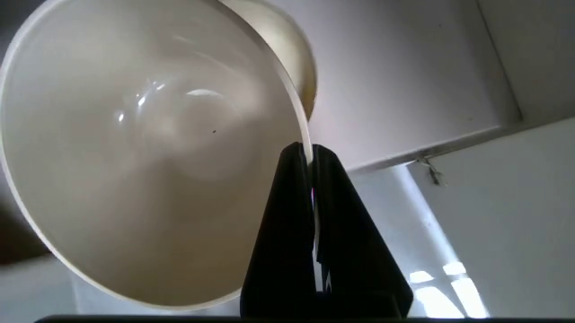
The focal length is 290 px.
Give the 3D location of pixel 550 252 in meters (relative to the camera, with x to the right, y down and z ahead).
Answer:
(0.226, 0.079, 0.251)

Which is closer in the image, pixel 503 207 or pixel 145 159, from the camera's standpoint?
pixel 145 159

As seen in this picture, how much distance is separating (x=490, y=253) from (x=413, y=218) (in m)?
0.265

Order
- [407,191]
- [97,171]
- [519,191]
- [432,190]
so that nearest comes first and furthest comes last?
[97,171] → [519,191] → [432,190] → [407,191]

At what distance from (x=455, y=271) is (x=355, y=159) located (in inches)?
20.86

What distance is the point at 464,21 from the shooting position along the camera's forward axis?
0.740ft

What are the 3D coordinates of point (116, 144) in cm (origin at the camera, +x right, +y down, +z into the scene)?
(-11.1, -1.1, 19.1)

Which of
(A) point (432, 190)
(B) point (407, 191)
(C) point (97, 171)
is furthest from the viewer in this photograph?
(B) point (407, 191)

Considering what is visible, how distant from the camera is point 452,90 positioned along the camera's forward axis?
0.231m

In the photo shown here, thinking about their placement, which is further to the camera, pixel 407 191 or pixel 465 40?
pixel 407 191

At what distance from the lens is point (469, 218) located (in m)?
0.378

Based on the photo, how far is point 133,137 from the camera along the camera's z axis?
19.6cm

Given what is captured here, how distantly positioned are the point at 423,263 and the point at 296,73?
0.555m

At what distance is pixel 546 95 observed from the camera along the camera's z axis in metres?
0.192

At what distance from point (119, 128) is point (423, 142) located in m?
0.224

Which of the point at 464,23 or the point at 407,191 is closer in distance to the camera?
the point at 464,23

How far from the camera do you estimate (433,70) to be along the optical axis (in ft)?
0.758

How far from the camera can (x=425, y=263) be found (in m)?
0.622

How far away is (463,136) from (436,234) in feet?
1.519

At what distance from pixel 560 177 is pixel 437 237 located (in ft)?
1.532

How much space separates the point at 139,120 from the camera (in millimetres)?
197

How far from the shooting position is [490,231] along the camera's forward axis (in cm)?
33.8

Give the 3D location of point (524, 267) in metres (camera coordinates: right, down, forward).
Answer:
(0.247, 0.112, 0.305)
